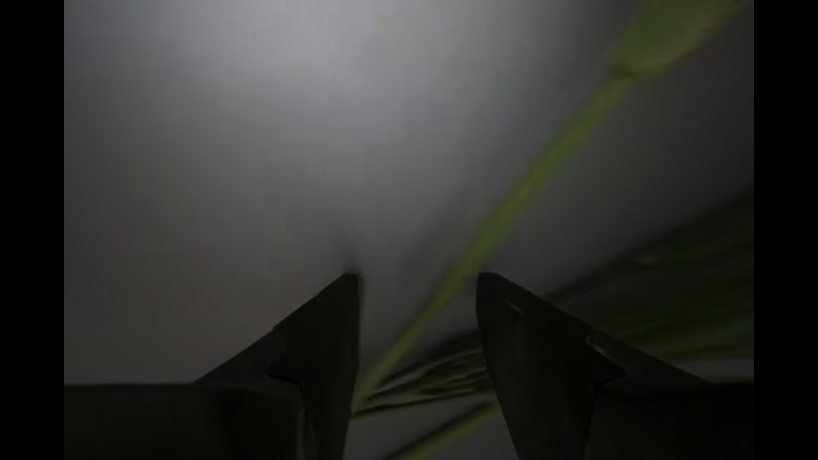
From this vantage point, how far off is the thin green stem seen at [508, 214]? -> 0.103 m
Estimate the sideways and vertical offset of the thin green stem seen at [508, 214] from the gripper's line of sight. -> right by 0.021 m and up by 0.021 m
